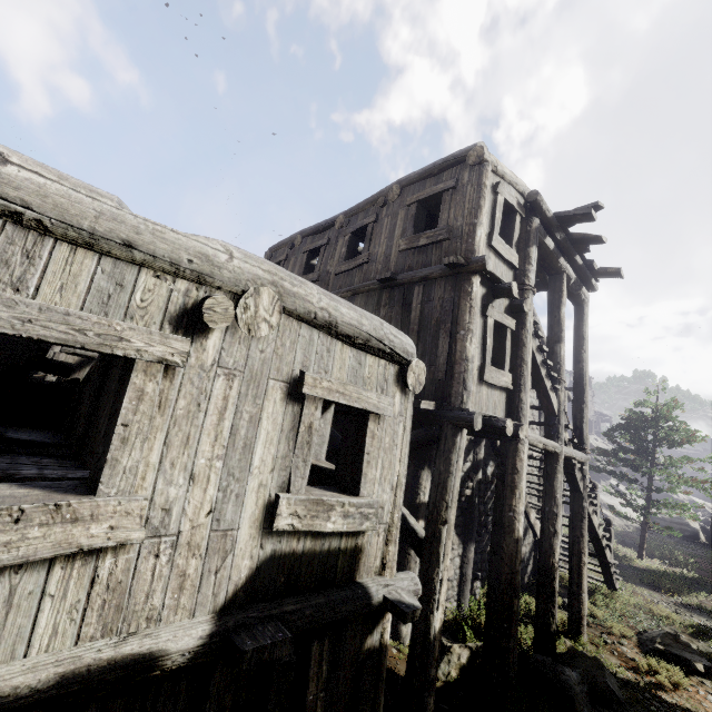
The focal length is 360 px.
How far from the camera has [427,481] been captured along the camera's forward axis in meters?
8.64

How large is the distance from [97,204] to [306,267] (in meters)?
9.41

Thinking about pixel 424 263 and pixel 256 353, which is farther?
pixel 424 263

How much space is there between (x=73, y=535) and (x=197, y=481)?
2.50 feet

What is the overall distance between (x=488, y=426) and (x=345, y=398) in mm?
3979

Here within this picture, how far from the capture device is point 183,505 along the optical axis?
2637 mm

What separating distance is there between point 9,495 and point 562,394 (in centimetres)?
1027

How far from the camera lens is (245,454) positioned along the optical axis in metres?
2.98

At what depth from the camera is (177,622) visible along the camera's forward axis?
2.57 meters

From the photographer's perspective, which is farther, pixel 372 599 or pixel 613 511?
pixel 613 511

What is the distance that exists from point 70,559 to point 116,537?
248 mm

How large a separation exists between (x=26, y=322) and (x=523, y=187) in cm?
949

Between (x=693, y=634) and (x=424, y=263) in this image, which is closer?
(x=424, y=263)

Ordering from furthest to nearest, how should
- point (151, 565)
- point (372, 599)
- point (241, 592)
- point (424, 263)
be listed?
point (424, 263)
point (372, 599)
point (241, 592)
point (151, 565)

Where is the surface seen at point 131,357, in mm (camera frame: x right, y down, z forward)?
(-1500, 11, 2383)

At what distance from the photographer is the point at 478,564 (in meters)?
10.4

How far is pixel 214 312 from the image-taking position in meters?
2.72

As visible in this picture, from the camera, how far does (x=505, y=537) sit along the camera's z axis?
685cm

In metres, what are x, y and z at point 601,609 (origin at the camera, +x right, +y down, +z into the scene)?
(7.88, 8.13, 11.43)

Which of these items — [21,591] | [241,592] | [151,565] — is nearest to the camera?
[21,591]

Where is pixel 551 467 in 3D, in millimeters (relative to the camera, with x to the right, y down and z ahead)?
(4837, 2770, 8820)

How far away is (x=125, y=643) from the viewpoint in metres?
2.29

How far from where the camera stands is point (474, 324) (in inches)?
256
